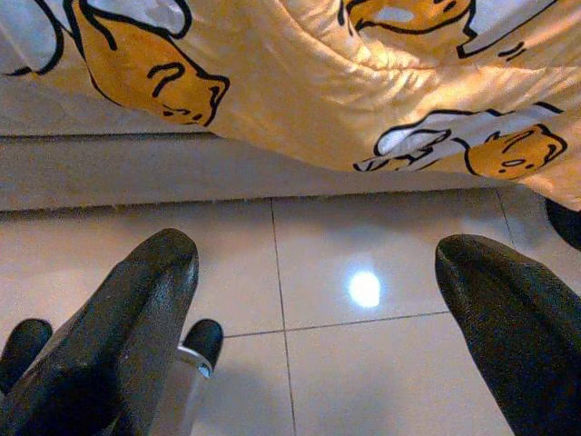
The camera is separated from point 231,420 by 0.598 meters.
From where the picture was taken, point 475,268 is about 0.085 meters away.
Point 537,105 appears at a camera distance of 0.445 meters.
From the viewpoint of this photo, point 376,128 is 0.389 meters away.
